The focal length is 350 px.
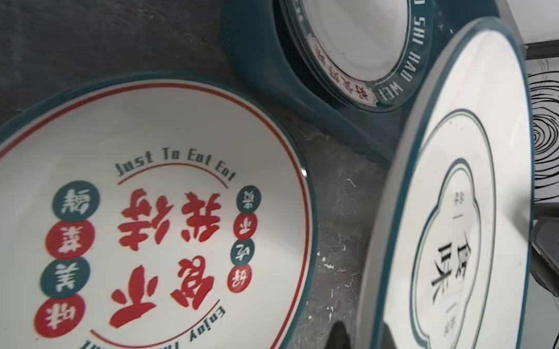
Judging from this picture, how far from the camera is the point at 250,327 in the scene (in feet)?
0.849

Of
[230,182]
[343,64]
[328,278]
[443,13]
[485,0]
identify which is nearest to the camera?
[230,182]

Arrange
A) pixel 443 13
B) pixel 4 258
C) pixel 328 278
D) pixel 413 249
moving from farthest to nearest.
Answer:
pixel 443 13, pixel 328 278, pixel 4 258, pixel 413 249

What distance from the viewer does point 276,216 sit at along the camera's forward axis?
10.48 inches

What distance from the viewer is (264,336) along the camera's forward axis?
260mm

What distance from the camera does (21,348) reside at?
0.189 m

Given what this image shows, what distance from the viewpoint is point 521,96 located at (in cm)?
16.2

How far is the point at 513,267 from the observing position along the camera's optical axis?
198 mm

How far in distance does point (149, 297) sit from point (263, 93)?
0.129 metres

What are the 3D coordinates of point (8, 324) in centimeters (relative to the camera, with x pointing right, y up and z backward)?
(-10.9, -5.7, -18.4)

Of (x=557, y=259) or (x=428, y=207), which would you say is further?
(x=557, y=259)

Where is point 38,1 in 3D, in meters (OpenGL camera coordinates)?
(-0.106, 0.076, -0.182)

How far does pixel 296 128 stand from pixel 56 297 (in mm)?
166

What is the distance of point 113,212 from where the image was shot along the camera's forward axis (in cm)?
20.4

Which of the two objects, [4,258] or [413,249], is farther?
[4,258]

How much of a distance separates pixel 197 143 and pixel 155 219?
0.045 m

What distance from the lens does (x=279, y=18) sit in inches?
9.18

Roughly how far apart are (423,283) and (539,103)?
83.5 centimetres

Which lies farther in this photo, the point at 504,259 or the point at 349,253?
the point at 349,253

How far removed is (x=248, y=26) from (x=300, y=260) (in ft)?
0.528

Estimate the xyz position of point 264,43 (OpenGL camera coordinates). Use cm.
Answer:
(-0.6, 6.2, -17.7)

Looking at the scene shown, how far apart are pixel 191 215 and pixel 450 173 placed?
0.154 metres

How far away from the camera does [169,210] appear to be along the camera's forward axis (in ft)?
0.728
